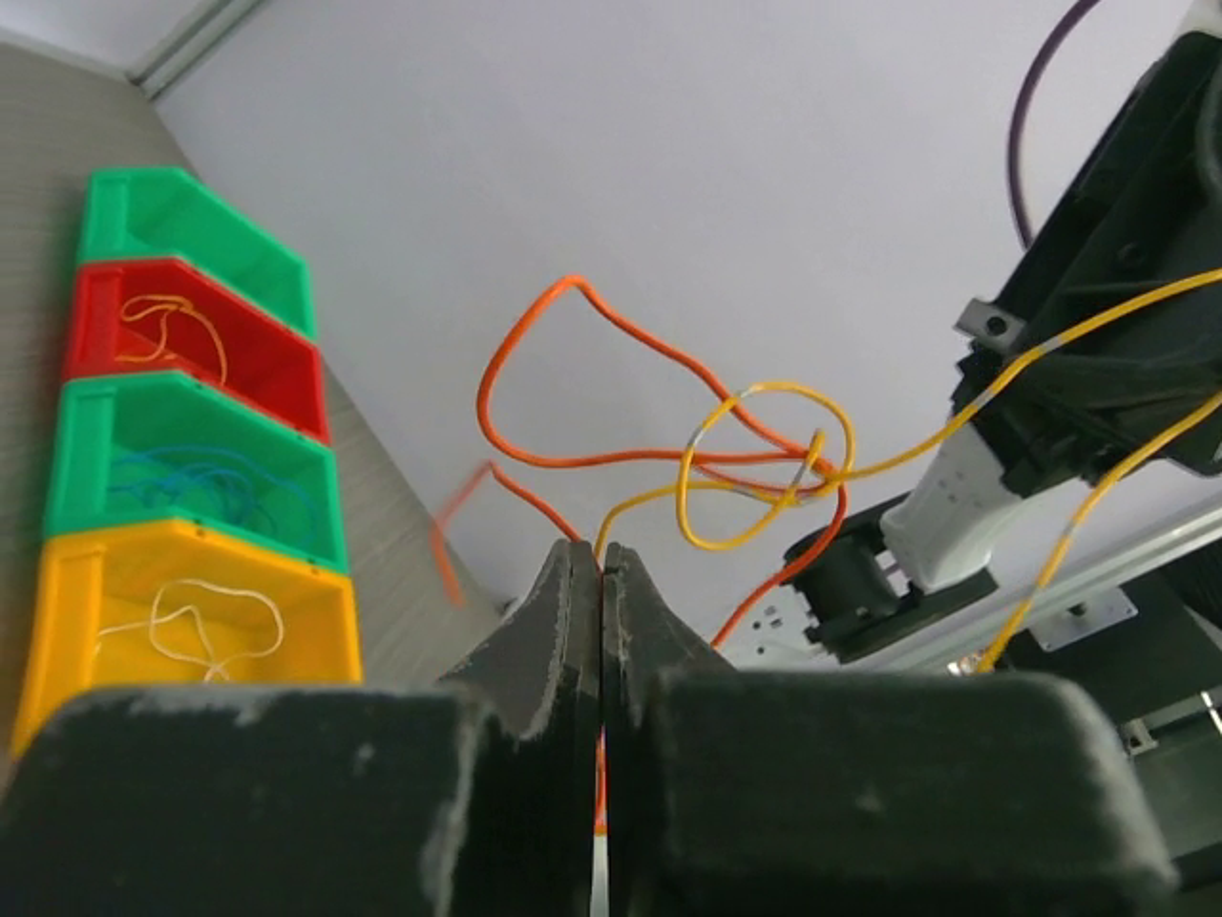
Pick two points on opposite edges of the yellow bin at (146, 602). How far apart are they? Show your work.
Actual size ≈ 18.9 cm
Edges: (34, 646), (349, 579)
Apparent size = √((349 − 34)² + (646 − 579)²) = 322 px
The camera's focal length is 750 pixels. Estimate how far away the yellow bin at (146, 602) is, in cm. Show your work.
Distance = focal length × actual size / apparent size = 750 × 18.9 / 322 = 44.0 cm
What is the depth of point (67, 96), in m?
0.682
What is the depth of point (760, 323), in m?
0.805
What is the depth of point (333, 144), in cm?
82.7
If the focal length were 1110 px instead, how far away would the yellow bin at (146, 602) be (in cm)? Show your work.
Distance = focal length × actual size / apparent size = 1110 × 18.9 / 322 = 65.2 cm
